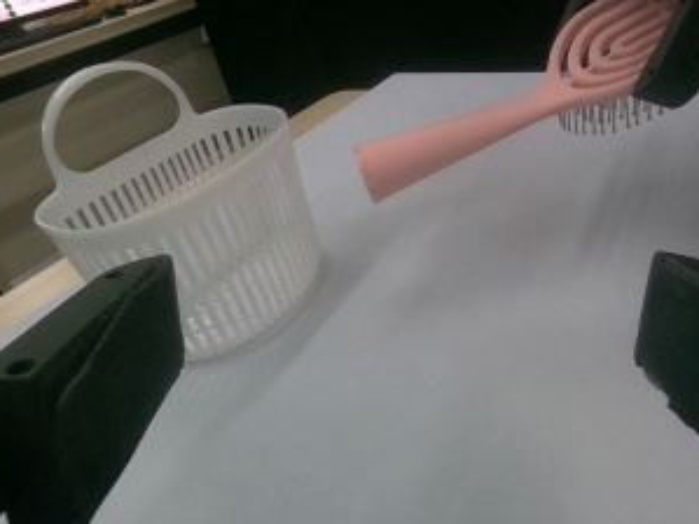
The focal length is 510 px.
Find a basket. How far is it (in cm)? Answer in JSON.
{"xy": [197, 200], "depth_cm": 22.2}
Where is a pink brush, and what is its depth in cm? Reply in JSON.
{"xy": [606, 38], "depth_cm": 24.2}
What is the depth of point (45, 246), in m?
1.355
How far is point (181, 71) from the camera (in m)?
1.519
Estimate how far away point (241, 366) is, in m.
0.260
